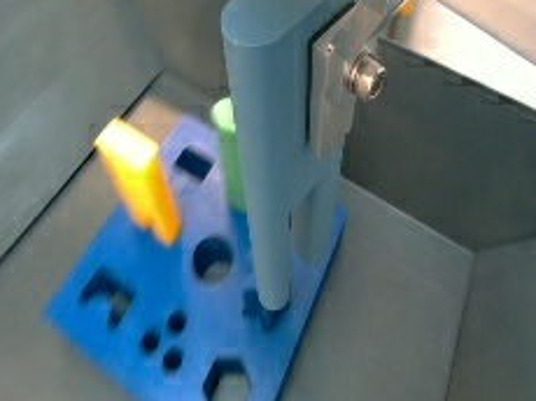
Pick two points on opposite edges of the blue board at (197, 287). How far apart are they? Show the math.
True size ≈ 22.7 cm
Edge pixels: (104, 226), (294, 352)
Apparent size = √((294 - 104)² + (352 - 226)²) = 228 px
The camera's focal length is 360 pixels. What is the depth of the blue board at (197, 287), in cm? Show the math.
Distance from the camera = focal length · true size / apparent size = 360 · 22.7 / 228 = 35.8 cm
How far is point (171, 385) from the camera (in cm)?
32.4
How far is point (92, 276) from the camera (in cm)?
36.8
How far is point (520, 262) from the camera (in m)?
0.389
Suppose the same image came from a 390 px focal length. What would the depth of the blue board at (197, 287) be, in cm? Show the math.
Distance from the camera = focal length · true size / apparent size = 390 · 22.7 / 228 = 38.8 cm
